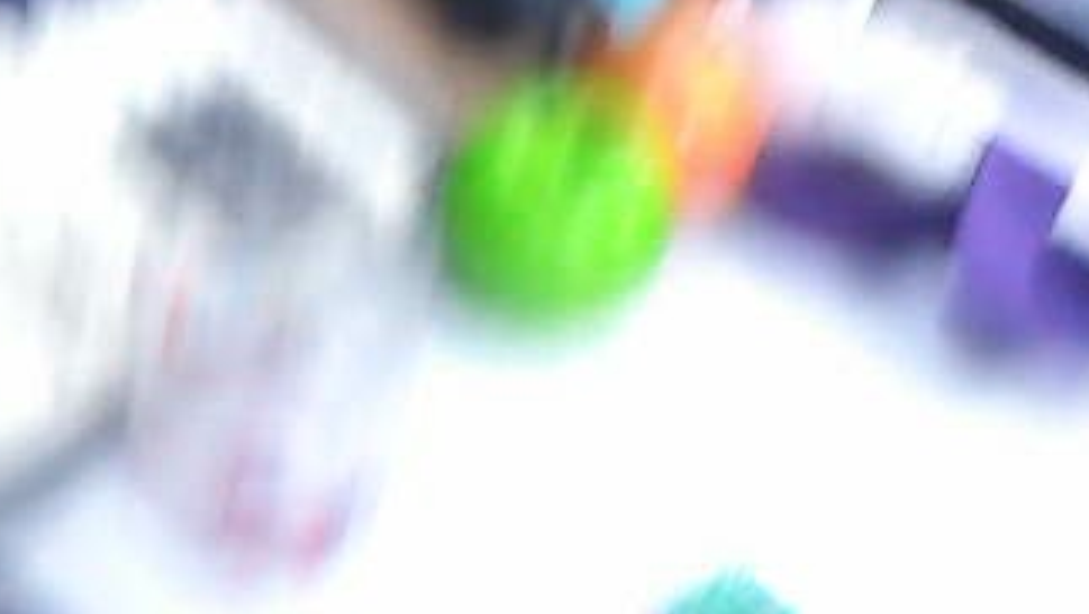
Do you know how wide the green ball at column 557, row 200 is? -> 2.9 inches.
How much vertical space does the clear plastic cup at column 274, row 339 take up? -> 3.3 inches.
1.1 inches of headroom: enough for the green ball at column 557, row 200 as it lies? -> Nope.
